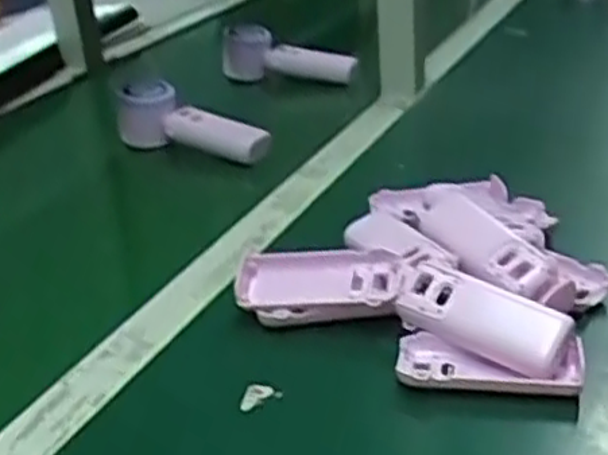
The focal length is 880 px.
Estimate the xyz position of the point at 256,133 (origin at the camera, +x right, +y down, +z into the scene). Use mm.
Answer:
(-44, -88, 831)

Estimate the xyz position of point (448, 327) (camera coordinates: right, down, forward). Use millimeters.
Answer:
(87, 60, 525)

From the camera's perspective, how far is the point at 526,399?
1.630 feet

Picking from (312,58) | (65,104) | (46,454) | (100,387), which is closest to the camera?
(46,454)

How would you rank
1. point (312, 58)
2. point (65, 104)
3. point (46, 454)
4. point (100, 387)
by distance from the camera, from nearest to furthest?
point (46, 454) < point (100, 387) < point (312, 58) < point (65, 104)

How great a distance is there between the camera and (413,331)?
1.775 ft

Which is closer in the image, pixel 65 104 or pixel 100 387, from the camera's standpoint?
pixel 100 387

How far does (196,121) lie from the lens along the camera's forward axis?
84.6 centimetres

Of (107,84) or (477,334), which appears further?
(107,84)

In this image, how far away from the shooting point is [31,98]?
1146 mm

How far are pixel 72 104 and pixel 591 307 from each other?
786mm

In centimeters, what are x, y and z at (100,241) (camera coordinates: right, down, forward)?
(-27.3, 1.9, 119.5)

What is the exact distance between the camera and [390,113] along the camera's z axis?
0.899 meters

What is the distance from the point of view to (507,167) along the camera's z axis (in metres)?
1.333

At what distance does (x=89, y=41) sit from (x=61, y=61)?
0.046 metres

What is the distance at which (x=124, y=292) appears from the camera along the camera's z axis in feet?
3.949

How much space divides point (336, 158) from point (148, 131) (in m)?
0.191

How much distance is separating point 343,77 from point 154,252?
1.142 ft

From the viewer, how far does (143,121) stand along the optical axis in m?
0.853

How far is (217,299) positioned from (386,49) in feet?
1.578

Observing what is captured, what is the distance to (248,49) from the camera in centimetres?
105.1

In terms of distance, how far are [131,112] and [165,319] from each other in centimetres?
32.2

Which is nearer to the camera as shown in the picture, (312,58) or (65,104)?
(312,58)
